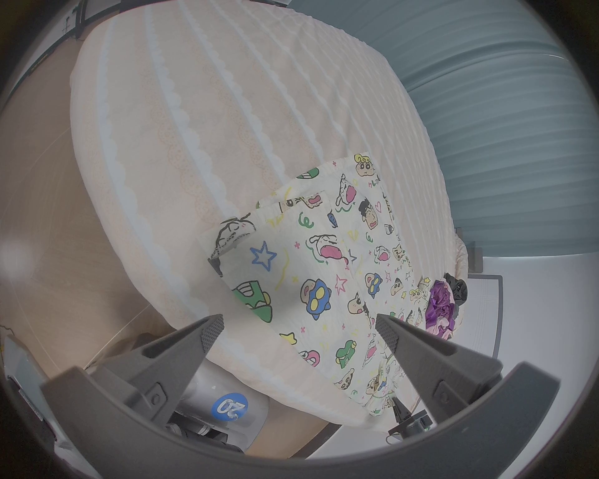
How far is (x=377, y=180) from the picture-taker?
11.14 inches

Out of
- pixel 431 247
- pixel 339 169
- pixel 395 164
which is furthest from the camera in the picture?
pixel 431 247

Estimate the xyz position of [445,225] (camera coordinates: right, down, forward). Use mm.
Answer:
(865, -82, 743)

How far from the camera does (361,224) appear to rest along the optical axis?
251mm

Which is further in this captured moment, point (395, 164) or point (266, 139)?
point (395, 164)

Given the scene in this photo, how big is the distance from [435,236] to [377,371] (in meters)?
0.593

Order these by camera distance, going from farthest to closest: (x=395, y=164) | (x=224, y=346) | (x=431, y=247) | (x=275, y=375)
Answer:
(x=431, y=247), (x=395, y=164), (x=275, y=375), (x=224, y=346)

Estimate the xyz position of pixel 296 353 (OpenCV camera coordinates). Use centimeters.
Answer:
(-0.3, 14.2, 17.6)

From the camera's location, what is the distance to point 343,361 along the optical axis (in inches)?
8.19

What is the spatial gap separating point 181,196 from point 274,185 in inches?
3.81

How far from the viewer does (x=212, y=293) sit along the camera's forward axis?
135 millimetres

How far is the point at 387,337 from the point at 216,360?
0.172 metres

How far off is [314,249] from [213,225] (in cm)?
11.4

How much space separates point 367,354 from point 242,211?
0.308m

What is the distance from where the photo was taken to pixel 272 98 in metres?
0.178

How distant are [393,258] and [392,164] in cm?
23.7

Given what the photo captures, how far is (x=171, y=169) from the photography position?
117 mm

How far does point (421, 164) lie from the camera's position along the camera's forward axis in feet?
1.728

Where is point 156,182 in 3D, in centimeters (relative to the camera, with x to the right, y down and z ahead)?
(-12.5, -5.0, 11.0)

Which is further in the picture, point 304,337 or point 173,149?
point 304,337

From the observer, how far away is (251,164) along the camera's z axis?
0.530 ft

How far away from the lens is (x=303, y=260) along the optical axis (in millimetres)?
177

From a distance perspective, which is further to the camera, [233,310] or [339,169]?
[339,169]
